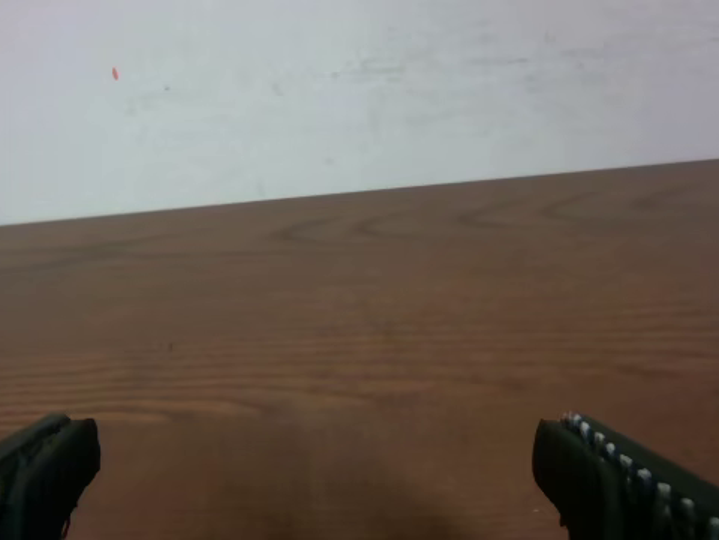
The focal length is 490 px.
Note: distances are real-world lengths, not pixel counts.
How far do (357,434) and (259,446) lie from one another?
0.060 m

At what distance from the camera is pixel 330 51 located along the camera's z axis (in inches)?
21.25

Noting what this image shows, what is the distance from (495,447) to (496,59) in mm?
453

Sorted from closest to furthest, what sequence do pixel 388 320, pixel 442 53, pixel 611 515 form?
pixel 611 515
pixel 388 320
pixel 442 53

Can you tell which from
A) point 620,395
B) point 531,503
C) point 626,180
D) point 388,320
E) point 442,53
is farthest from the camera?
point 626,180

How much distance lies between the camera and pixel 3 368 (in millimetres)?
357

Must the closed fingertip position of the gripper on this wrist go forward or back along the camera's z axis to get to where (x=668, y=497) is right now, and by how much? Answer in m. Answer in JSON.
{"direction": "back", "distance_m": 0.027}

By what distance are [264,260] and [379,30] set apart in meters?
0.284

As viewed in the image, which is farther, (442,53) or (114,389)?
(442,53)

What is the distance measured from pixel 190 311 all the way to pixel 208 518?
19.8 cm

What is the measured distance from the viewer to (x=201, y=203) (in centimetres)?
60.7

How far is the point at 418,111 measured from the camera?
1.935ft

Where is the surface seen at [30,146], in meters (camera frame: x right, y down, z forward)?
(-0.388, -0.146, 0.540)

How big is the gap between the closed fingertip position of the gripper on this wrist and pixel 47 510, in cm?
4.7

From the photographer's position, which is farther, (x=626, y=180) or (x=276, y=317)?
(x=626, y=180)

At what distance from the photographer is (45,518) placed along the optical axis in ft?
0.246

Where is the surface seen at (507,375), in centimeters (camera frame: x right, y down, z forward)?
(9.8, 7.1, 33.6)

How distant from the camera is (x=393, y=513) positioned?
25.3 centimetres

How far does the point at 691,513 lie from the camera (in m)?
0.064

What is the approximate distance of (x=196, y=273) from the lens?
466mm

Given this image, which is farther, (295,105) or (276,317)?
(295,105)

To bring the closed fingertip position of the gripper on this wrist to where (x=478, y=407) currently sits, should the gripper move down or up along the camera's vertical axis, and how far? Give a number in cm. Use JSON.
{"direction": "down", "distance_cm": 5.3}

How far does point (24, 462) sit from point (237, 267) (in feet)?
1.344

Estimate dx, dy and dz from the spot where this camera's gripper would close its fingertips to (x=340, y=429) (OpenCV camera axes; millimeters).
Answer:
(-3, 65, 205)

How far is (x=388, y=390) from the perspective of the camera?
1.076 feet

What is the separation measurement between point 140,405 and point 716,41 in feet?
2.381

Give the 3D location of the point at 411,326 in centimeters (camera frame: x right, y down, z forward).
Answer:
(3.9, 4.4, 38.6)
